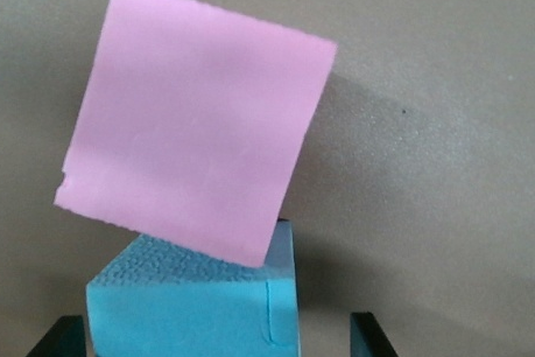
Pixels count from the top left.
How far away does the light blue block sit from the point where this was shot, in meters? 0.118m
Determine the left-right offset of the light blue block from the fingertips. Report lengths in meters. left 0.004m
